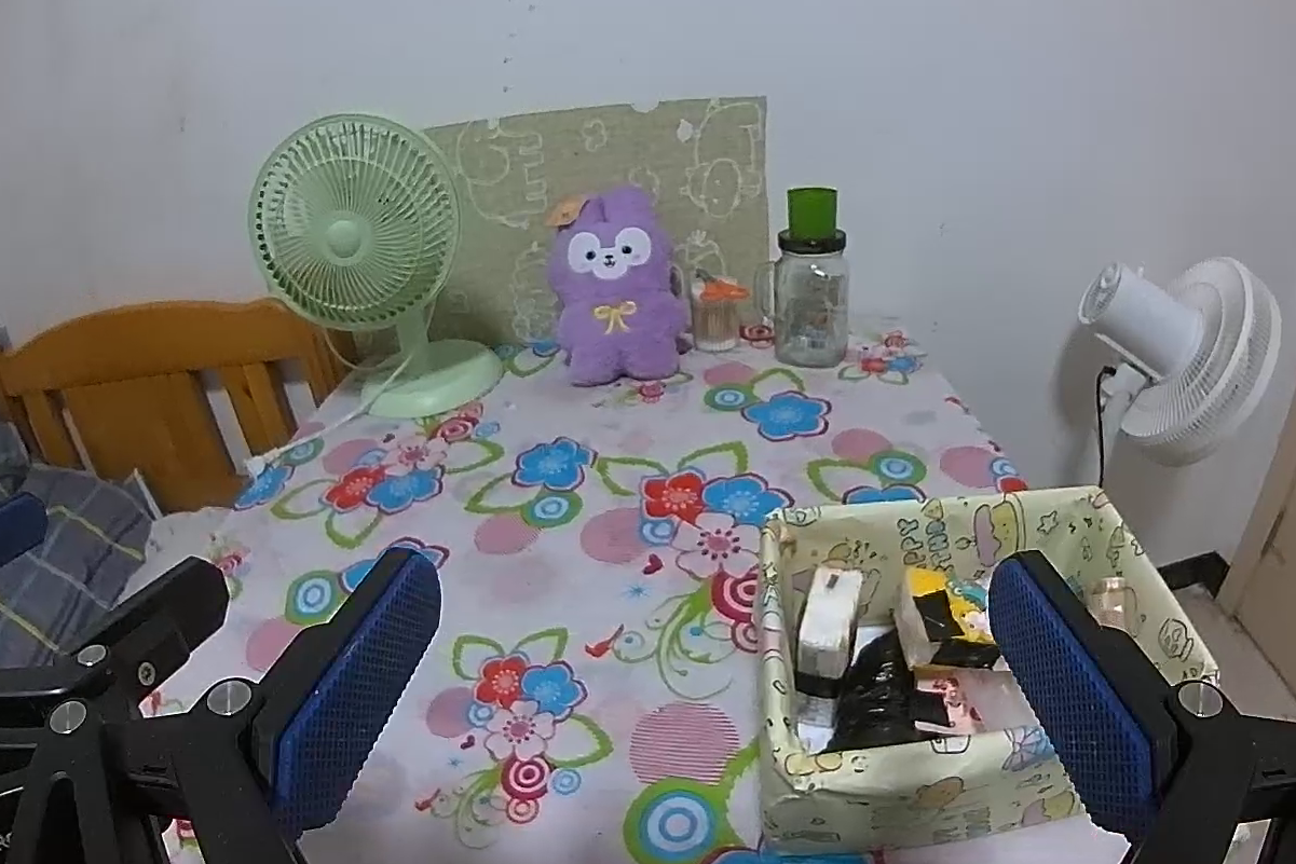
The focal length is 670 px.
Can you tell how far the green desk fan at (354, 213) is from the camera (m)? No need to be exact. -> 0.53 m
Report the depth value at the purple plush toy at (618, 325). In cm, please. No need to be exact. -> 69 cm
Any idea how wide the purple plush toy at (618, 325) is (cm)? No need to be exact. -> 12 cm
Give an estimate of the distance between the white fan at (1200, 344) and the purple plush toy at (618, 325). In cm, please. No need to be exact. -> 70 cm
